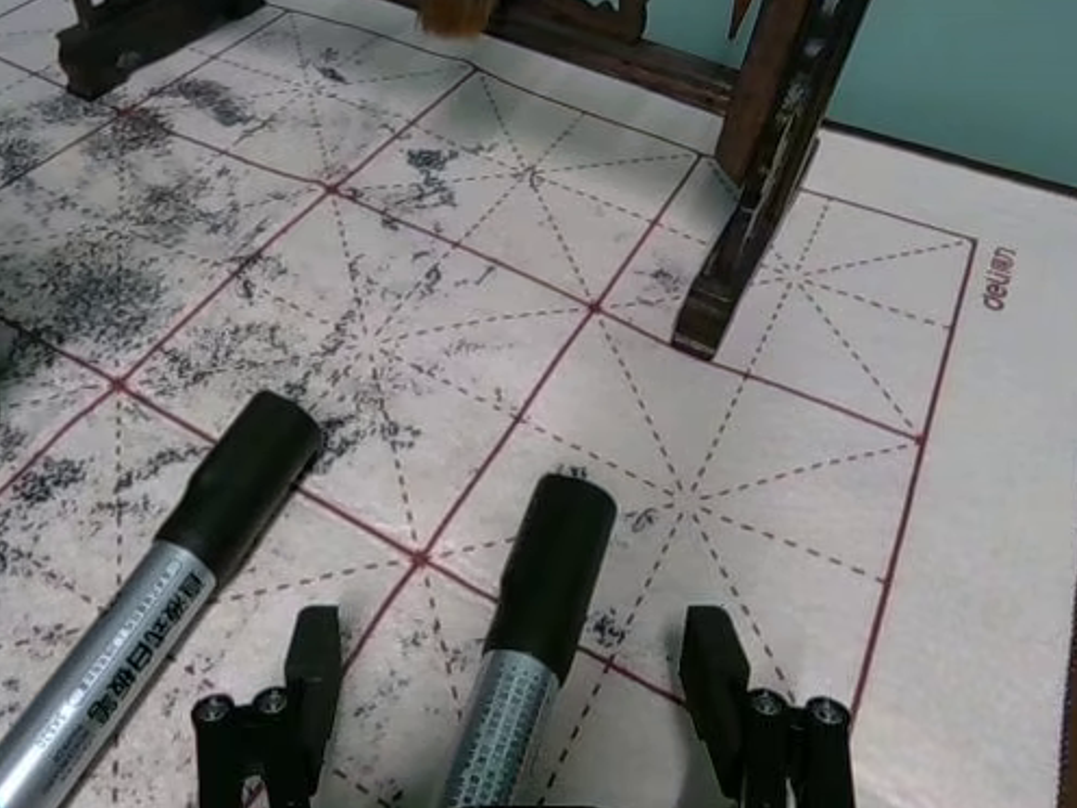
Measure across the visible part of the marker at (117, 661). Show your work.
Actual size ≈ 1.7 cm
Endpoints: (85, 637), (149, 685)
Apparent size = √((149 − 85)² + (685 − 637)²) = 80 px
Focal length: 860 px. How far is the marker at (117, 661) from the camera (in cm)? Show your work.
Distance = focal length × actual size ÷ apparent size = 860 × 1.7 ÷ 80 = 18.3 cm
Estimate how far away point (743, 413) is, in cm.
24.3
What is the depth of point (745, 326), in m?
0.267
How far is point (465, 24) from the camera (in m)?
0.262
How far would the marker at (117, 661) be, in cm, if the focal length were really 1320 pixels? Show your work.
Distance = focal length × actual size ÷ apparent size = 1320 × 1.7 ÷ 80 = 28.1 cm
